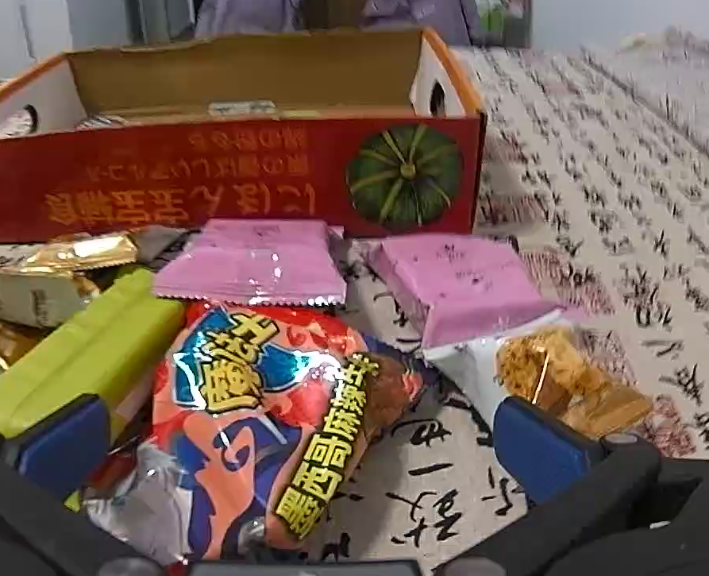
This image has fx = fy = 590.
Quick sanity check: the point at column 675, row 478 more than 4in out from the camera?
no
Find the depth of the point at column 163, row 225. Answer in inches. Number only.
12.3
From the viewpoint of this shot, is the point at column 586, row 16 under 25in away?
no
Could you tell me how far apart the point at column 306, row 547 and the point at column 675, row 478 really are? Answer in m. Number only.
0.125
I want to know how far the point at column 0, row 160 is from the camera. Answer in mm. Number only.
285
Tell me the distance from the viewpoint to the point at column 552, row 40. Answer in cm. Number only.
172.0
